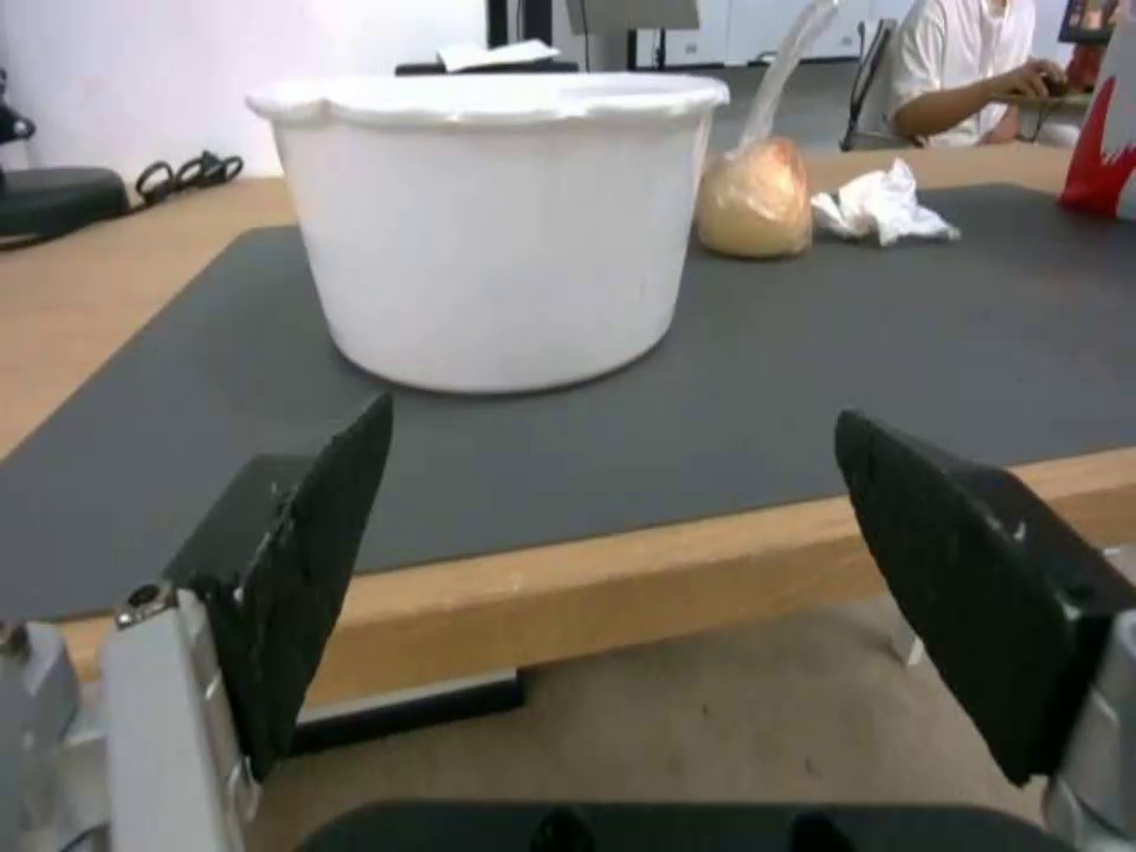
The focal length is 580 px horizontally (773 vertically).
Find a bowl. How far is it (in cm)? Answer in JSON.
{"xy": [497, 225], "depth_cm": 21.0}
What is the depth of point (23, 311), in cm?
33.6
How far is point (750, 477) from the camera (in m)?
0.213
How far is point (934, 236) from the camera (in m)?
0.451
